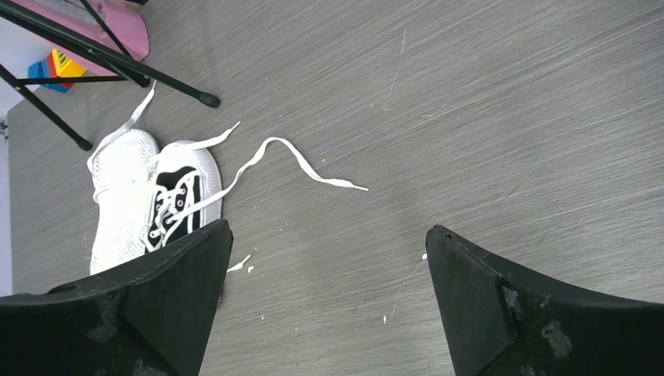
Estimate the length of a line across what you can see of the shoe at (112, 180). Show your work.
Real size ≈ 8.6 cm
Edges: (92, 181), (150, 179)
Size in the image = √((150 - 92)² + (181 - 179)²) = 58 px
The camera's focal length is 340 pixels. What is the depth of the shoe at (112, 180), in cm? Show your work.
Distance = focal length · real size / size in the image = 340 · 8.6 / 58 = 50.4 cm
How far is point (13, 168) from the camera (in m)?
0.725
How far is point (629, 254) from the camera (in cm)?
28.4
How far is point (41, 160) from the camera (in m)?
0.680
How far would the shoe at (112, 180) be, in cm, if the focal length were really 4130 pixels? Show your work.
Distance = focal length · real size / size in the image = 4130 · 8.6 / 58 = 612.4 cm
